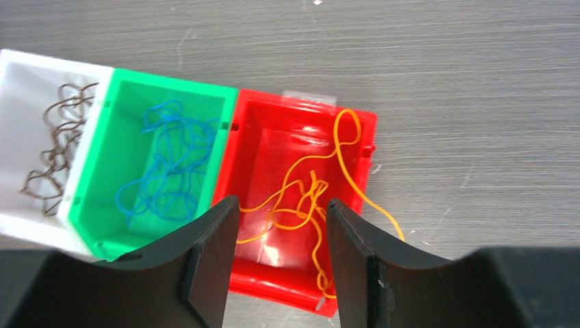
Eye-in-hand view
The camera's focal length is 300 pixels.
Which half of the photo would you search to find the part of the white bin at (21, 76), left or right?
Left.
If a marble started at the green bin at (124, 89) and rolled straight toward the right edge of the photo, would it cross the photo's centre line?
Yes.
